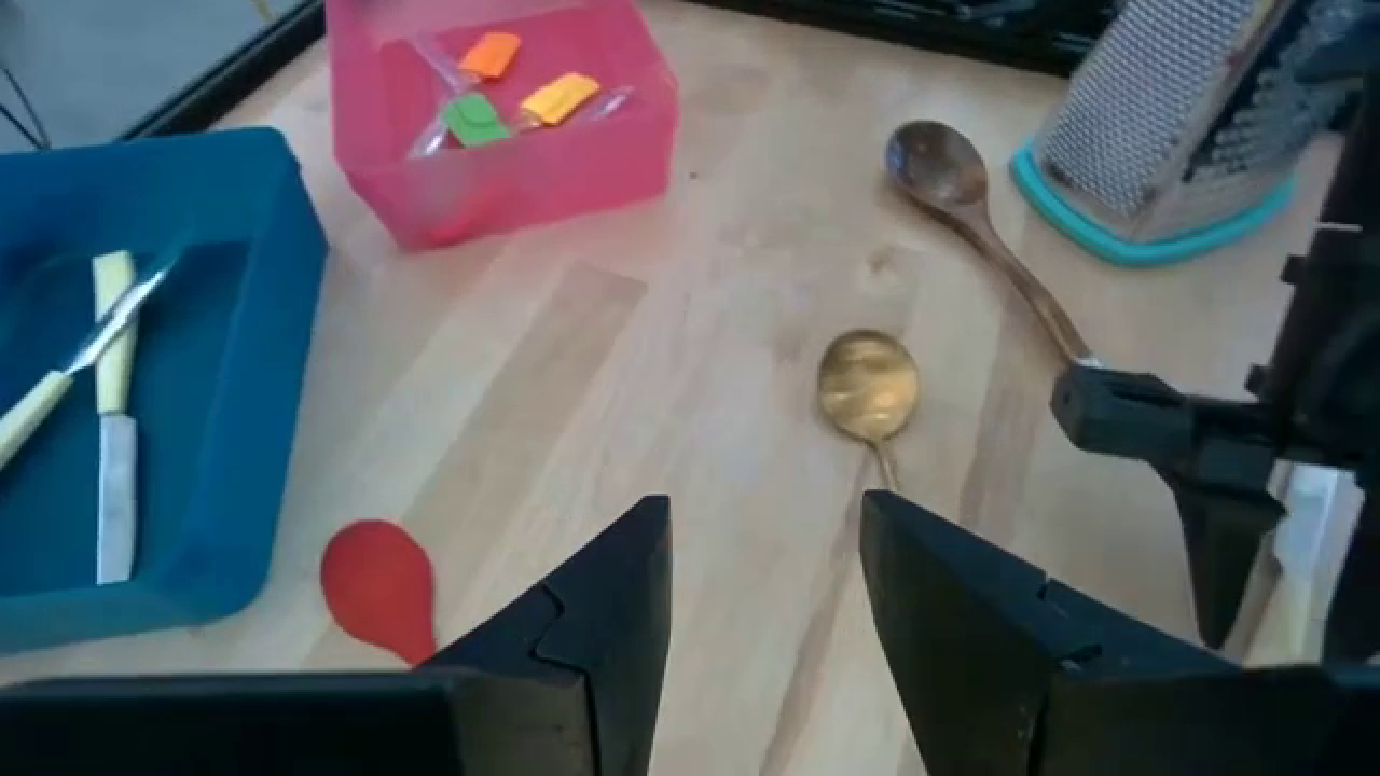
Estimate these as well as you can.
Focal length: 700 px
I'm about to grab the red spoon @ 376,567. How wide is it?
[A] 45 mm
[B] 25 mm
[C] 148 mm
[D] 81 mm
A
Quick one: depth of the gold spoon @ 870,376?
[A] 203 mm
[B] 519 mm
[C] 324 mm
C
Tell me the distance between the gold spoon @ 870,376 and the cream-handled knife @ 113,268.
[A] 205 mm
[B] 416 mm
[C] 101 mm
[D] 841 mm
B
